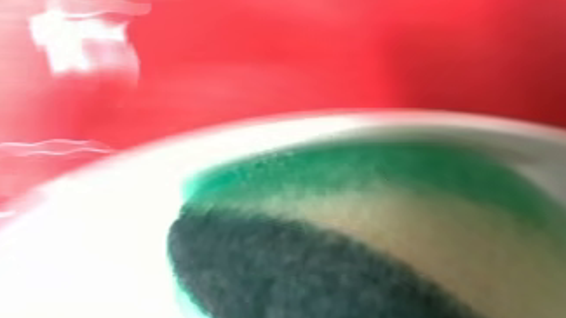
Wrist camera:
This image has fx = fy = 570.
Say the depth of the spot at pixel 128,160.
1. 6.1 inches
2. 2.2 inches
3. 3.7 inches
4. 10.1 inches
Answer: 3
What depth would a depth sensor at the camera report for the sponge at pixel 396,294?
1. 3.5 inches
2. 2.4 inches
3. 5.0 inches
4. 1.7 inches
Answer: 1
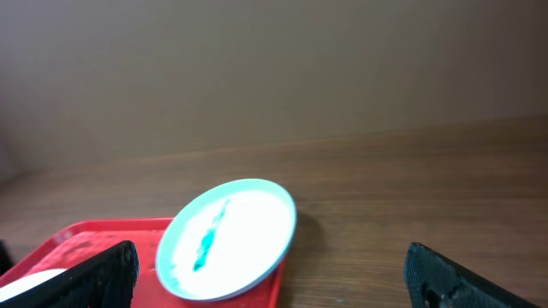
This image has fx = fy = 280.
Say the depth of the spot at pixel 31,245.
1. 10.3 inches
2. 18.7 inches
Answer: 2
What depth would a depth sensor at the camera report for the mint plate at pixel 228,238?
1. 21.5 inches
2. 14.1 inches
Answer: 2
